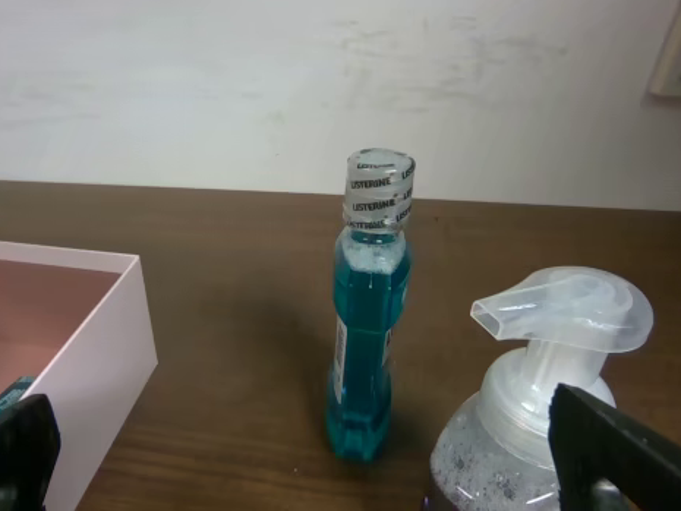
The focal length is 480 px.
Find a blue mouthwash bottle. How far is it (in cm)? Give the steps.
Pixel: (371, 248)
Edge pixels: (335, 303), (402, 306)
Size in pixels = √((402 - 335)² + (306 - 303)²) = 67 px
Actual size ≈ 3.2 cm
Distance = focal length · actual size / size in pixels = 480 · 3.2 / 67 = 22.9 cm
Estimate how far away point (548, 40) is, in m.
0.500
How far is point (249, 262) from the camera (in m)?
0.478
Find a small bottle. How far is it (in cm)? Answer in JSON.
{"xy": [573, 308], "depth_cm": 13.9}
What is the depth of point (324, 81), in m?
0.550
